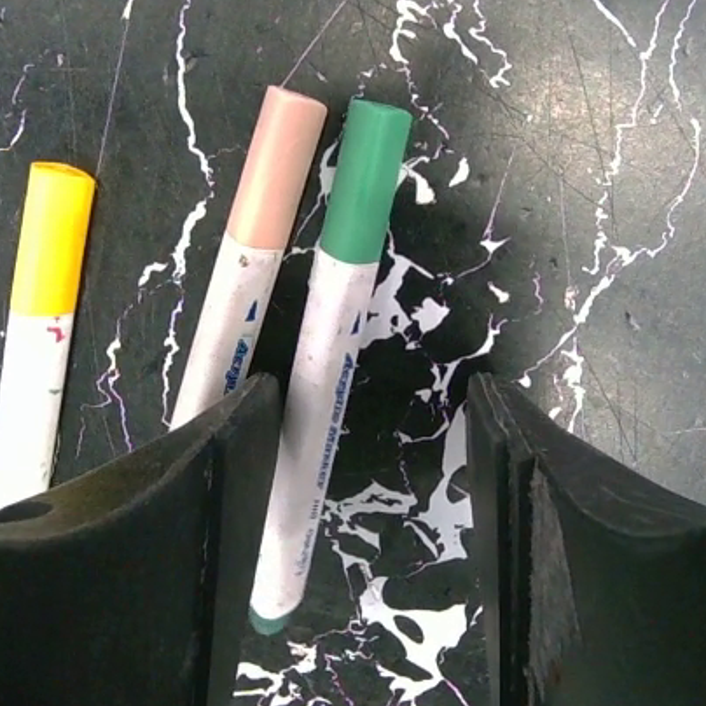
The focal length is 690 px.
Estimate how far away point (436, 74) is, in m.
0.134
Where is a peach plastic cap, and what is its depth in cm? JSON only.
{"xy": [278, 163], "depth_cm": 13.1}
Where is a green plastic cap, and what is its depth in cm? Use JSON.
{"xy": [362, 175], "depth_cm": 13.2}
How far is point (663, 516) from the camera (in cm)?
7.0
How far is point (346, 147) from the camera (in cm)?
13.2
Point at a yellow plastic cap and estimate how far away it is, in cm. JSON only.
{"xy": [53, 238], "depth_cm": 13.8}
